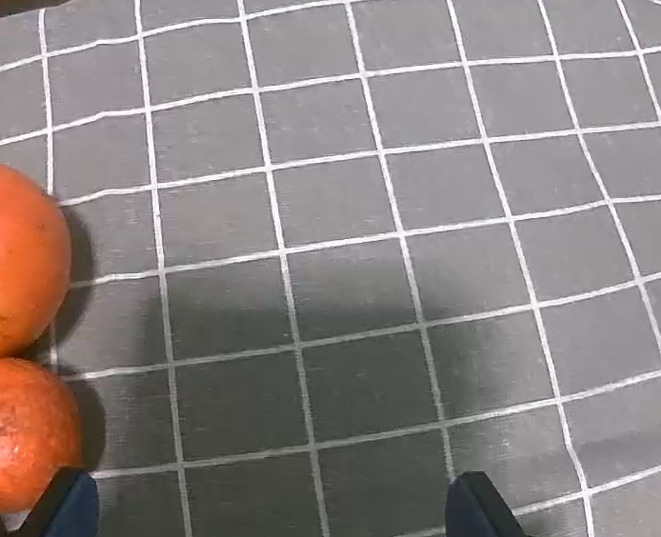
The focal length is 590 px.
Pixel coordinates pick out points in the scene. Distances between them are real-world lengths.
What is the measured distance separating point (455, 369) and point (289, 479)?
62 mm

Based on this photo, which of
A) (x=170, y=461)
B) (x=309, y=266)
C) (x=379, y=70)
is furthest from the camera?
(x=379, y=70)

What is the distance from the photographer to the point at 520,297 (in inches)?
7.54

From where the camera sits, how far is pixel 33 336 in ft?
0.51

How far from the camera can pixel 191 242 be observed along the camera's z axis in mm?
196

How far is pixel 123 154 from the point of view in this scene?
0.668 ft

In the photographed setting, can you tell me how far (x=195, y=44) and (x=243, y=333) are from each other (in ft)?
0.37

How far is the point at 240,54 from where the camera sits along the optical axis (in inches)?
8.40

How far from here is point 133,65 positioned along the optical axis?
0.21 meters

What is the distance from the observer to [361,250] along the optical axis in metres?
0.20

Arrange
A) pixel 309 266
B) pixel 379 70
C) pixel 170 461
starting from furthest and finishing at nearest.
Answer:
pixel 379 70
pixel 309 266
pixel 170 461

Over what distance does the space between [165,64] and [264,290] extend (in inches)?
3.84

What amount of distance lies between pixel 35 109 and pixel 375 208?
13.6 centimetres

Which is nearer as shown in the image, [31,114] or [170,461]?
[170,461]

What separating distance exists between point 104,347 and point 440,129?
0.465ft

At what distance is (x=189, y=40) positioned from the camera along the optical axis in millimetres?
212

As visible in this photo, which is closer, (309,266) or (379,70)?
(309,266)

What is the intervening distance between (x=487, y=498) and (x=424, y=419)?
77 millimetres

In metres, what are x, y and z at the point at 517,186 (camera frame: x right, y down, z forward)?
(0.069, -0.031, 0.207)

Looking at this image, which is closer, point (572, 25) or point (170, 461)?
point (170, 461)

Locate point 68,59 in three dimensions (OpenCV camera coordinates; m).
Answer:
(-0.101, -0.086, 0.206)

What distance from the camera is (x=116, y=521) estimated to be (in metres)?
0.16

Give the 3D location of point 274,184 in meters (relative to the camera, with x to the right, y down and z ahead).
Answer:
(-0.019, -0.030, 0.204)
